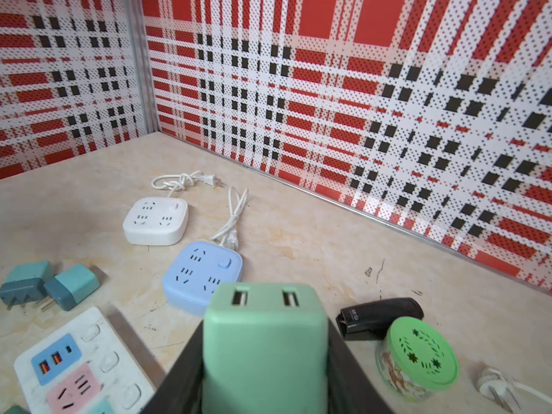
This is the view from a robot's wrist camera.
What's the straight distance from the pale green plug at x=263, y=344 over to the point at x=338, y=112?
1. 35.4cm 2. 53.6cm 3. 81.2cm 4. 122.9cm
2
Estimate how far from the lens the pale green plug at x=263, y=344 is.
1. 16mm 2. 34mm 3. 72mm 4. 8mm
3
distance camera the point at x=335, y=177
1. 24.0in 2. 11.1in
1
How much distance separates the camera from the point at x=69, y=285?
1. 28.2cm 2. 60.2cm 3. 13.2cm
1
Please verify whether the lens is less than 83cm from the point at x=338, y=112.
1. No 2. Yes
2
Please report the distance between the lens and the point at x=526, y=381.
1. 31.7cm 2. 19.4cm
1
